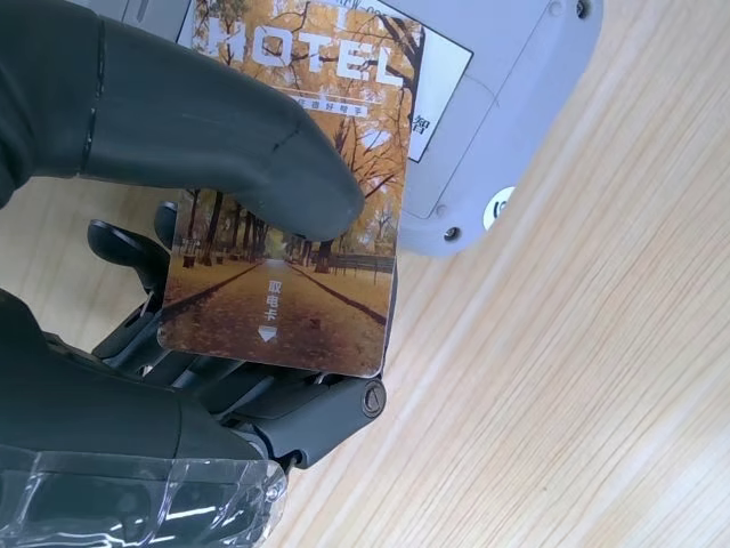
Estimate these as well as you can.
| the spot at (215, 281) distance to camera | 0.124 metres |
| depth reading for the spot at (302, 514) | 0.219 metres |
| viewer distance to the spot at (188, 258) | 0.124 metres |
| the spot at (225, 209) range from camera | 0.126 metres |
